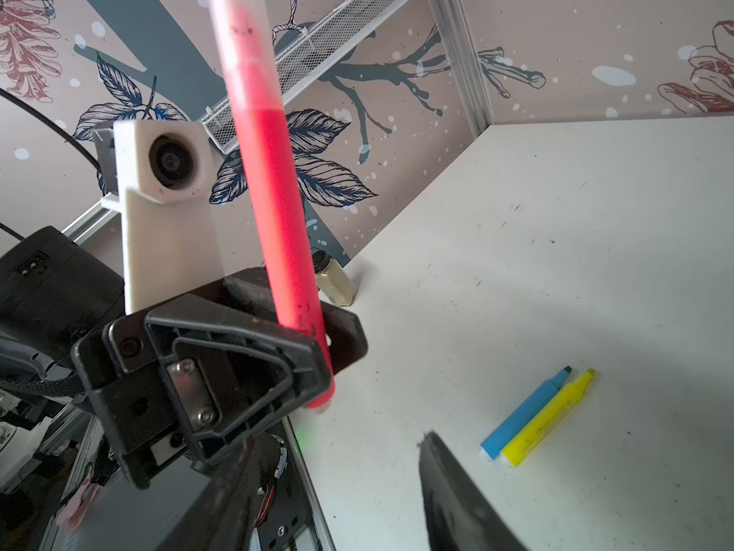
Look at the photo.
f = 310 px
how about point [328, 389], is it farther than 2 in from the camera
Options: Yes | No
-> Yes
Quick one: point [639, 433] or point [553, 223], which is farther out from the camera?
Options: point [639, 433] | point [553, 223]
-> point [553, 223]
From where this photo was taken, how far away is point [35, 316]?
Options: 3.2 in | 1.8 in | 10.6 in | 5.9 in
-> 5.9 in
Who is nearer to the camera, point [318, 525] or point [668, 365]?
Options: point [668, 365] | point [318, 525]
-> point [668, 365]
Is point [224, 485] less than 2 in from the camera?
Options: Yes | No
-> No
